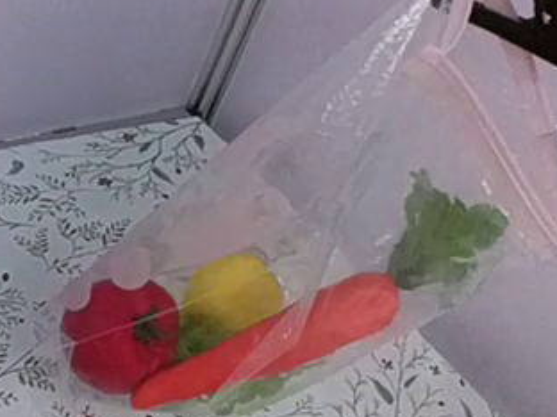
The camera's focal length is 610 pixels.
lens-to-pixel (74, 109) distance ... 650 mm
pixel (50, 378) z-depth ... 406 mm
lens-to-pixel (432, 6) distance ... 285 mm
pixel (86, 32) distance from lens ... 587 mm
